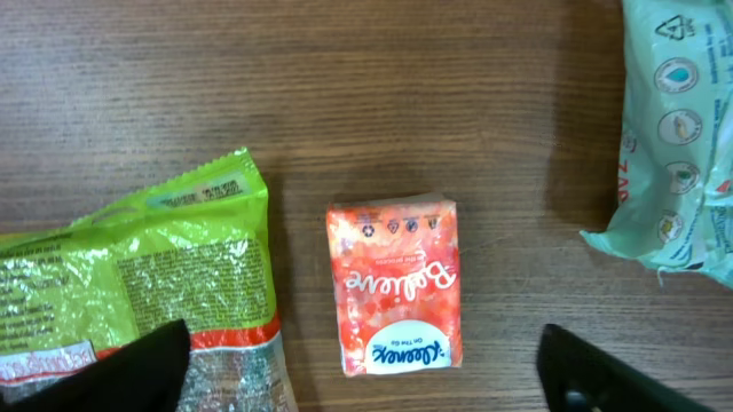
Seen from the wrist camera, the small packet @ (393, 236) is offset from the fingertips by one centimetre right.
From where the picture was taken, the pale teal-and-white wrapper is about fourteen centimetres away.
Measured along the approach axis, the fingertips are short of the small packet @ (393, 236) by six centimetres.
